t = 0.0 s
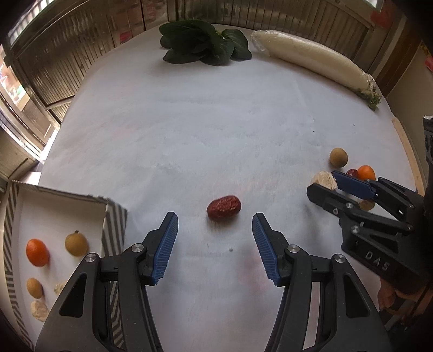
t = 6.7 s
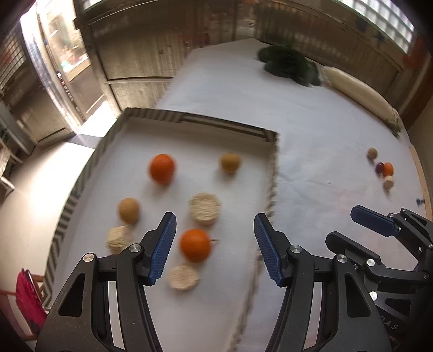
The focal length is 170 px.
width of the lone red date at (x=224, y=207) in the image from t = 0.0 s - 18 mm
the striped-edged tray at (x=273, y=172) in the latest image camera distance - 169 mm
